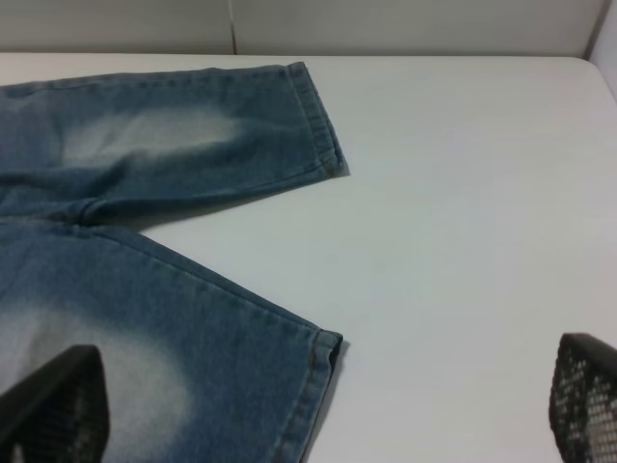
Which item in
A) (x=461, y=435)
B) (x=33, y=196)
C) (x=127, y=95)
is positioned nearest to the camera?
(x=461, y=435)

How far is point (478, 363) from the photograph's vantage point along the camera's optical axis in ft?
1.367

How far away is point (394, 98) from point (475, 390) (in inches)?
13.17

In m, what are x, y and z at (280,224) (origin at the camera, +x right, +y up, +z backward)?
(-0.026, 0.007, -0.503)

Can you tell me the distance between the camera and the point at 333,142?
0.574m

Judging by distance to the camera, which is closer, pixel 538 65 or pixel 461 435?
pixel 461 435

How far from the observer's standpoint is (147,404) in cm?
39.4

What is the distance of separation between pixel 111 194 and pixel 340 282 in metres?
0.218

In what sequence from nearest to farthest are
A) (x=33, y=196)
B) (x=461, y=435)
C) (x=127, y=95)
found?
(x=461, y=435) < (x=33, y=196) < (x=127, y=95)

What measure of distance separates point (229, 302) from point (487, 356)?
0.631ft

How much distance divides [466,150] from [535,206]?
89 millimetres

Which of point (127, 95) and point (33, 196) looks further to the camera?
point (127, 95)

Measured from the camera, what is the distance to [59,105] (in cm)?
60.5

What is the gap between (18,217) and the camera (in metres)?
0.492

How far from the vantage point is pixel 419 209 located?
0.516 metres

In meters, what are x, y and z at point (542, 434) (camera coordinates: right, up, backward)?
(0.149, -0.130, -0.382)

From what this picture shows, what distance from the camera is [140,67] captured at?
662 mm

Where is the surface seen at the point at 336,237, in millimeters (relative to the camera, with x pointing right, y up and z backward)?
(22, -4, -494)

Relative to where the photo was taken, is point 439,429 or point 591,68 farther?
point 591,68

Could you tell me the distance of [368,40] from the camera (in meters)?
0.678

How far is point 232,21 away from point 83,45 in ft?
0.586

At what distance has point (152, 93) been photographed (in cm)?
62.2

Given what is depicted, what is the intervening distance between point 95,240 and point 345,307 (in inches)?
8.33
